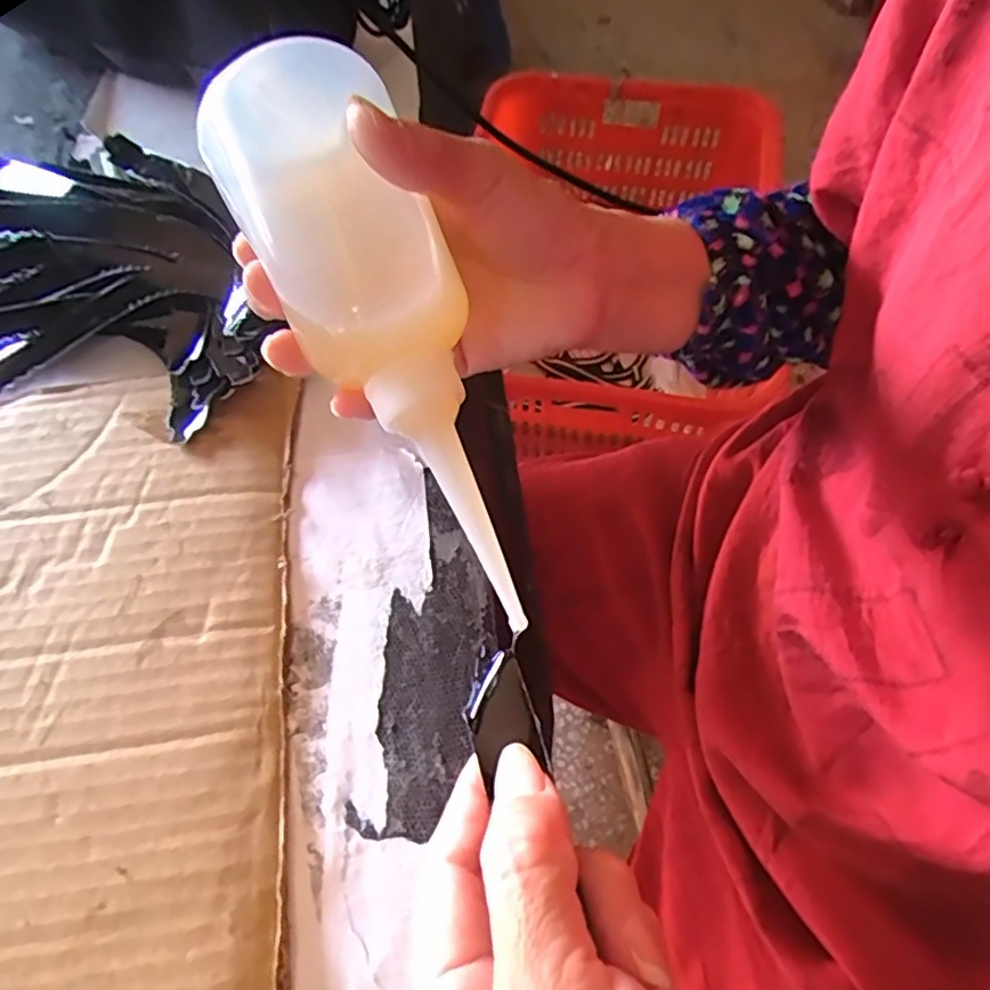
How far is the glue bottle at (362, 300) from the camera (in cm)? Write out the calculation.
Endpoints: (242, 52), (527, 626)
Real size ≈ 19.4 cm
Size in pixels = √((527 - 242)² + (626 - 52)²) = 641 px
Focal length ≈ 680 px
Distance from the camera = focal length · real size / size in pixels = 680 · 19.4 / 641 = 20.6 cm
